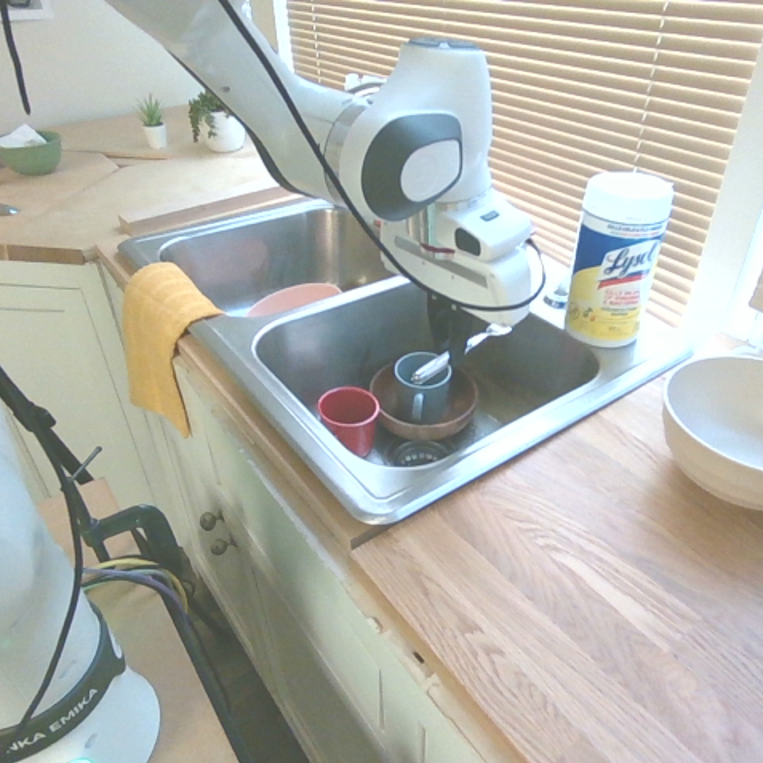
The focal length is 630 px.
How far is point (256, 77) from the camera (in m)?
0.501
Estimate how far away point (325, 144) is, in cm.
51.1
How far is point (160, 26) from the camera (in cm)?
35.7
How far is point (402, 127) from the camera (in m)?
0.483
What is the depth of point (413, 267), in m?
0.701
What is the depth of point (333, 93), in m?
0.528
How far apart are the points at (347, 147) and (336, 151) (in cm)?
1.3
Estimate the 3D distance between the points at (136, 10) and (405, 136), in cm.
20.2
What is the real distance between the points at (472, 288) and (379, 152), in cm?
19.7
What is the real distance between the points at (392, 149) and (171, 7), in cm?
18.6
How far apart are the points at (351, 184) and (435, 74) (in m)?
0.111
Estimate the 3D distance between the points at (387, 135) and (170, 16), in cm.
17.8
